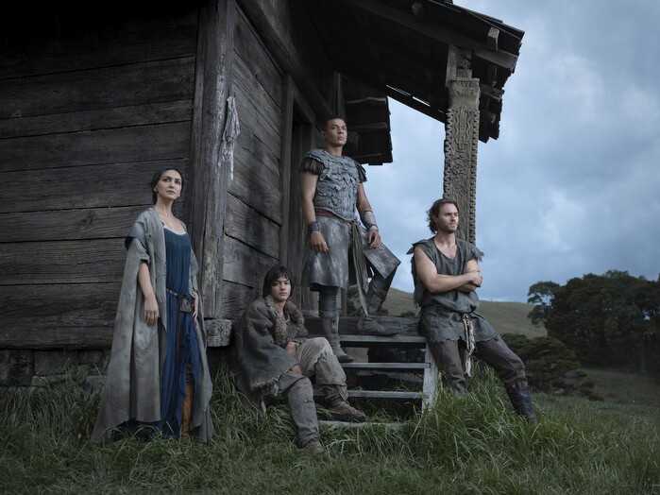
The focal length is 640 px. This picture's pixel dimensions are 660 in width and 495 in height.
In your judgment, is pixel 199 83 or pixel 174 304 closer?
pixel 174 304

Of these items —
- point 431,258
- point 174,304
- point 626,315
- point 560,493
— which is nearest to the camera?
point 560,493

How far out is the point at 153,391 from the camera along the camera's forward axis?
151 inches

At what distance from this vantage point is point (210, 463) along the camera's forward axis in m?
3.72

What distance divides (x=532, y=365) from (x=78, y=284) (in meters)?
12.7

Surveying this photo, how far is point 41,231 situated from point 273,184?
85.8 inches

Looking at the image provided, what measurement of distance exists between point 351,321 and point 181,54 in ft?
8.89

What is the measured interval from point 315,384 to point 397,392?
2.08 ft

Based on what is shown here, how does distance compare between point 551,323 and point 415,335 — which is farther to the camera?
point 551,323

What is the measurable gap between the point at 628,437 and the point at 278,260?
11.7 ft

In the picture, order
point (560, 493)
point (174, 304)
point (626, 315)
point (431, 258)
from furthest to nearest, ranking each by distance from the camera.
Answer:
point (626, 315) > point (431, 258) > point (174, 304) > point (560, 493)

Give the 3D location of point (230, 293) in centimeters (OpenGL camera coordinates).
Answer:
(-81, -38, -525)

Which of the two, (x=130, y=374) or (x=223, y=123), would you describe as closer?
(x=130, y=374)

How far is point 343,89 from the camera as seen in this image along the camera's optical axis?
952cm

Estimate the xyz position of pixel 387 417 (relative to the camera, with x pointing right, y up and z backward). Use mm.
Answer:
(419, -1234, -4656)

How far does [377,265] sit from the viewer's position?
17.7 feet

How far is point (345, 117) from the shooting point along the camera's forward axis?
9.66 metres

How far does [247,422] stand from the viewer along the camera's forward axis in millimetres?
4422

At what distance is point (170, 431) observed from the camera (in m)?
3.98

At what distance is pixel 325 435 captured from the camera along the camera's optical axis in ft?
14.1

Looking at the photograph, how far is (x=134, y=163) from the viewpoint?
5.11 metres

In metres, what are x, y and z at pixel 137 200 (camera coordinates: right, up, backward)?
(-1.52, 0.37, -5.04)

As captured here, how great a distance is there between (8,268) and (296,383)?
2790mm
